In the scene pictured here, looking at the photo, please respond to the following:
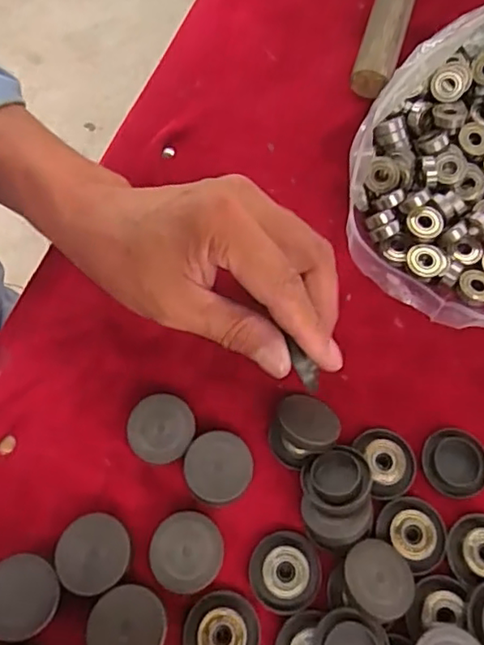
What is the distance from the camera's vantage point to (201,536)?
290 millimetres

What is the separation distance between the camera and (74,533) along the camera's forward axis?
0.29m

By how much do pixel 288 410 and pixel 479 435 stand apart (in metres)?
0.10

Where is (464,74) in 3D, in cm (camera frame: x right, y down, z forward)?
(14.3, -15.9, 36.5)

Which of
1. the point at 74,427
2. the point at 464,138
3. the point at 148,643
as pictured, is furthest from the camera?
the point at 464,138

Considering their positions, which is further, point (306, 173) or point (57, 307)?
point (306, 173)

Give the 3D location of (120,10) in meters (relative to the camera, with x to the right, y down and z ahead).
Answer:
(-0.293, -0.749, 1.385)

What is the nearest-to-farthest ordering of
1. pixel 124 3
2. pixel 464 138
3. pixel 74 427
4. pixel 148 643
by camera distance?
1. pixel 148 643
2. pixel 74 427
3. pixel 464 138
4. pixel 124 3

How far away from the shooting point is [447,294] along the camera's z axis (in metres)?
0.34

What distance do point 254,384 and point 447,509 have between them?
115 mm

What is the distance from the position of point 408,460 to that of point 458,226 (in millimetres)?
137

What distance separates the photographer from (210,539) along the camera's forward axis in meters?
0.29

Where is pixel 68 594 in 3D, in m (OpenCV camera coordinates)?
(-0.075, 0.117, 0.283)

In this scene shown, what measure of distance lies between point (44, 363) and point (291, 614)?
0.580 ft

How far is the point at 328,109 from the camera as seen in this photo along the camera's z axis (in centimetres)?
40.6

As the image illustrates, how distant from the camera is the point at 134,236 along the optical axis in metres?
0.27

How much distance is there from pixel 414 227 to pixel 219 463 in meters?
0.17

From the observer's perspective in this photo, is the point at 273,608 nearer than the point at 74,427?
Yes

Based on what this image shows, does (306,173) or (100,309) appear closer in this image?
(100,309)

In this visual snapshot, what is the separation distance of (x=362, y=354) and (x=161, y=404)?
0.11 m

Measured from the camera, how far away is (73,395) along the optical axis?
1.087 ft

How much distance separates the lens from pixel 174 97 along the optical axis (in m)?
0.41

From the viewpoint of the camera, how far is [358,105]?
0.40 metres
